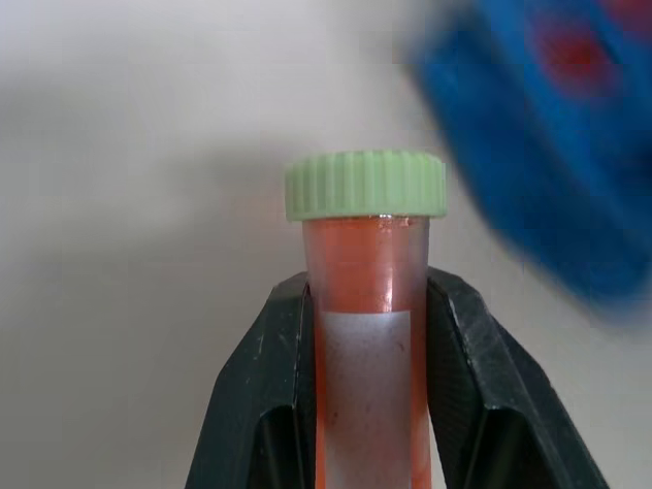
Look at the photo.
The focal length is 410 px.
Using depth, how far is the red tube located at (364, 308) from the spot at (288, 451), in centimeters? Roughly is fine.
3 cm
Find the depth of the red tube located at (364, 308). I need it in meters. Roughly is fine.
0.08 m
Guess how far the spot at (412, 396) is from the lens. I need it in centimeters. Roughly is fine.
8 cm
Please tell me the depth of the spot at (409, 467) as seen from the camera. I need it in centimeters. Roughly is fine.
8 cm
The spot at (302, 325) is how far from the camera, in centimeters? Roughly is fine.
7 cm
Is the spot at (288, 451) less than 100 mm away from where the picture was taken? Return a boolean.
true
